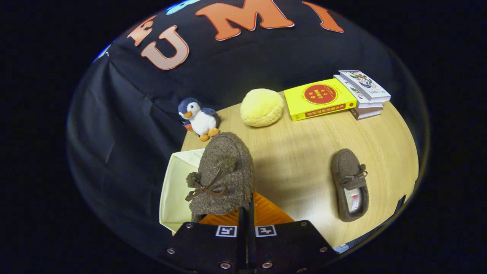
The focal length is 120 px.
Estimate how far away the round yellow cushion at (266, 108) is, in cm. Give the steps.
Real size ~ 15.3 cm
Edges: (240, 105), (283, 110)
Apparent size = sqrt((283 - 240)**2 + (110 - 105)**2) = 43 px
Depth = focal length * real size / apparent size = 120 * 15.3 / 43 = 42.7 cm
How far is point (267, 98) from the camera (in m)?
0.392
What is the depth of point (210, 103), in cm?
72.5
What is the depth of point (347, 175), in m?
0.210
